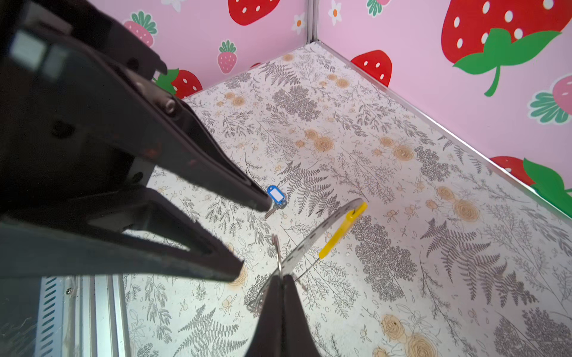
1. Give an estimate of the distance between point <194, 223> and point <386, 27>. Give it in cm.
My estimate is 63 centimetres.
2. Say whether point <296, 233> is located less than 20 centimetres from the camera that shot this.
No
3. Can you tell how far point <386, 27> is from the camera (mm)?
About 508 millimetres.
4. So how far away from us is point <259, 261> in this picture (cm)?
The depth is 35 centimetres.
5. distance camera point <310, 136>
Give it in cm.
Point <310, 136> sits about 49 centimetres away.
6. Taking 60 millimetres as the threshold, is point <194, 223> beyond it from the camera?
Yes
